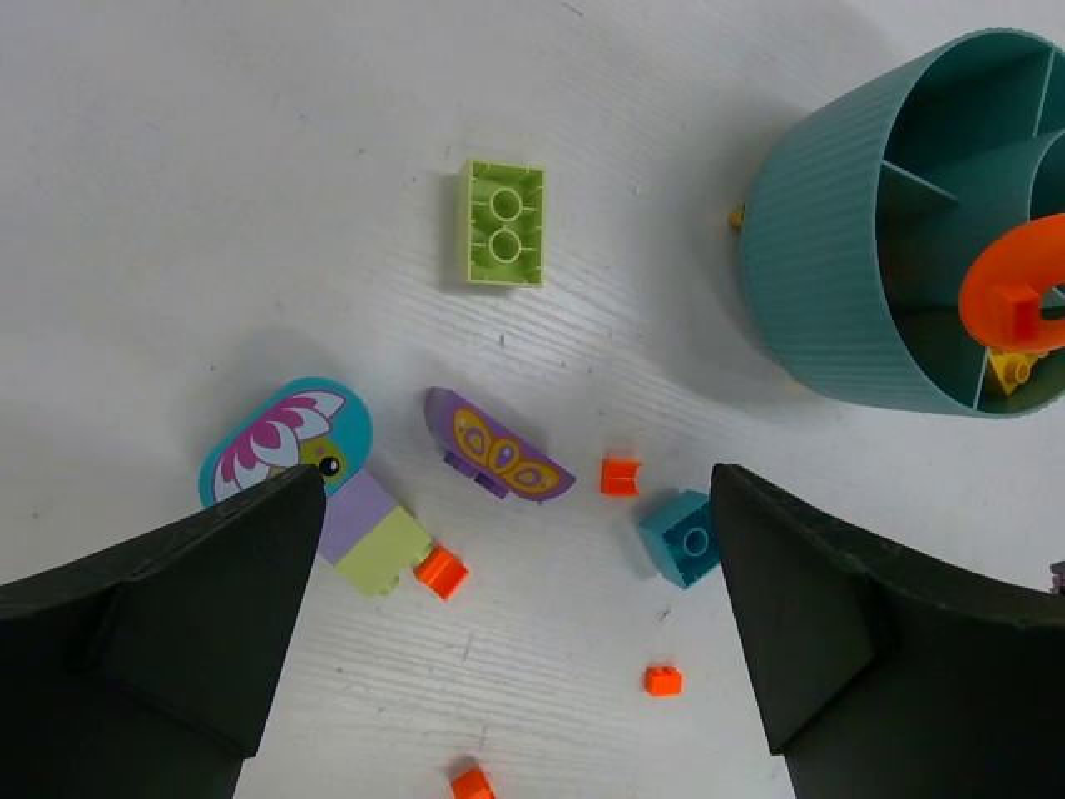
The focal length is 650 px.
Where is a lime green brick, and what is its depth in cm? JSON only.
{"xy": [396, 545], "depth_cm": 24.0}
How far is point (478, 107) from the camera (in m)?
0.271
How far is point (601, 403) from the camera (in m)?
0.299
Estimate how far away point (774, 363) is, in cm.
33.2
